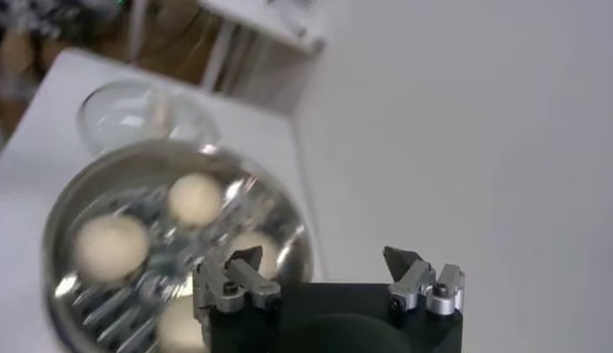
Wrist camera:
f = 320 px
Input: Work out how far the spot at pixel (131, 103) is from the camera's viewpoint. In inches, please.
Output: 28.9 in
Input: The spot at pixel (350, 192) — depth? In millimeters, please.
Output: 688 mm
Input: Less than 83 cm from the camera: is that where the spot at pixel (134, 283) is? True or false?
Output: true
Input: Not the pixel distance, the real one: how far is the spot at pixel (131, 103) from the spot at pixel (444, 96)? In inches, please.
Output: 26.4 in
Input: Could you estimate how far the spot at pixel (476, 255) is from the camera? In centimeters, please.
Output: 41.6 cm
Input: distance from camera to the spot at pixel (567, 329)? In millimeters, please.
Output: 320 mm
